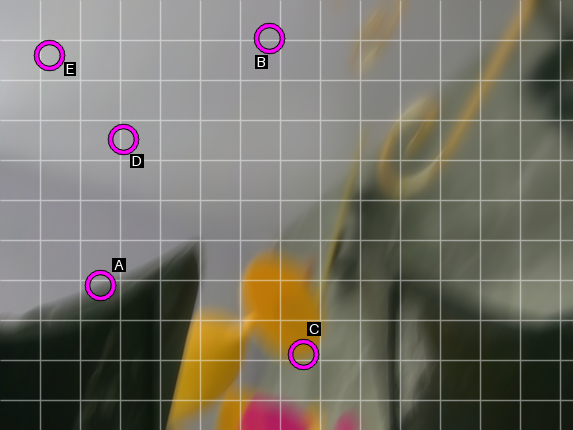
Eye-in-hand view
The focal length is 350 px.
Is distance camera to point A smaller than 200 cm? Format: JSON {"value": true}
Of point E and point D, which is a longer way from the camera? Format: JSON {"value": "point D"}
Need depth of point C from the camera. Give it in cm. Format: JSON {"value_cm": 23.2}
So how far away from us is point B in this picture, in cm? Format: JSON {"value_cm": 59.2}
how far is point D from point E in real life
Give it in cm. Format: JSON {"value_cm": 20.9}
